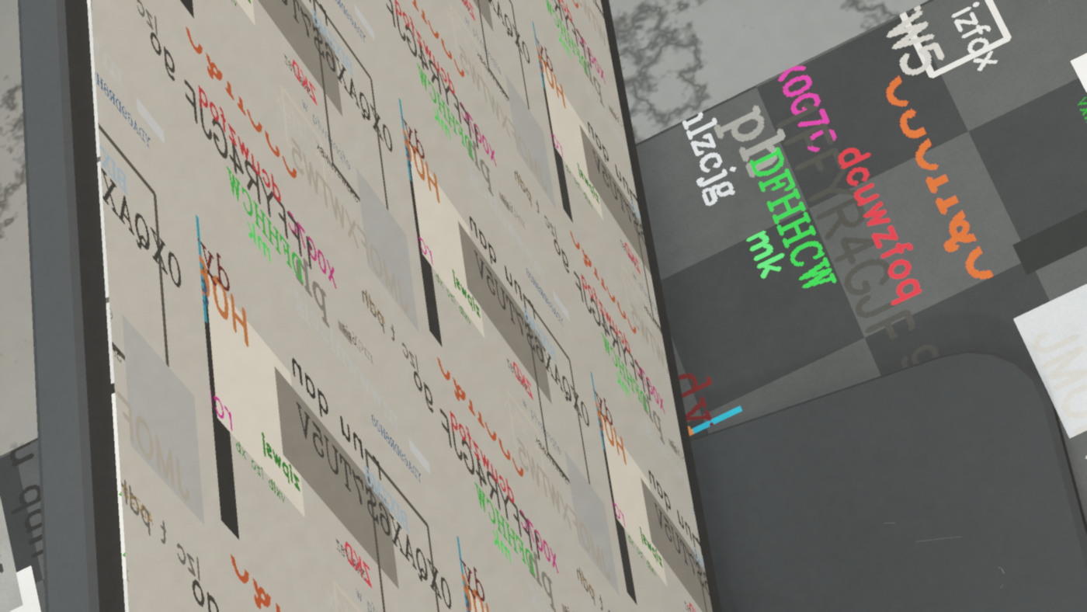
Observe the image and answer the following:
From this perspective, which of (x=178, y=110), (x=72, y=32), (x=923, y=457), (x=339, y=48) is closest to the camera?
(x=72, y=32)

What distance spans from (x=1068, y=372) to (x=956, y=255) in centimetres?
5.3

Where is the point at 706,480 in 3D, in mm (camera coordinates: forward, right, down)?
(945, 44, 47)

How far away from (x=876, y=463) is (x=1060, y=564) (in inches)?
2.43

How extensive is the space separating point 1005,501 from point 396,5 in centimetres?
25.5

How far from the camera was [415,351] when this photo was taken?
660 mm

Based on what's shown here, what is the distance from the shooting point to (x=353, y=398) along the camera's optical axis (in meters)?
0.613

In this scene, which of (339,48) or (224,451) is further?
(339,48)

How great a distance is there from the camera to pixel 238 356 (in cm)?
56.1

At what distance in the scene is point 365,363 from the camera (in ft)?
2.054

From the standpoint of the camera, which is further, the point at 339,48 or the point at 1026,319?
the point at 1026,319

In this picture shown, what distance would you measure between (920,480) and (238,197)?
36.9cm

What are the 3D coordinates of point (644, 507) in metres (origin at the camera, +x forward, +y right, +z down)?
(0.798, 0.023, 0.046)

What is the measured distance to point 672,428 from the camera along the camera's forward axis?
85.6cm

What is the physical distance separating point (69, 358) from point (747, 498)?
45.8cm

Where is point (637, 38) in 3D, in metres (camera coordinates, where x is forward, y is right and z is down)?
(2.307, 0.061, -0.176)

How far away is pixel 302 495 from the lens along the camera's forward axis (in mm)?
568

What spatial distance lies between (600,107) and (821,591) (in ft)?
0.453

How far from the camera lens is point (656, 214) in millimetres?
1014

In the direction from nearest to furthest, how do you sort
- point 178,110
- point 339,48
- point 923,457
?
point 178,110, point 339,48, point 923,457

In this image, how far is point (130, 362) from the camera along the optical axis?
20.19 inches

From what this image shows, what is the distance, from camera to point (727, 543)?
0.931 metres

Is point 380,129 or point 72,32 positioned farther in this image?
point 380,129
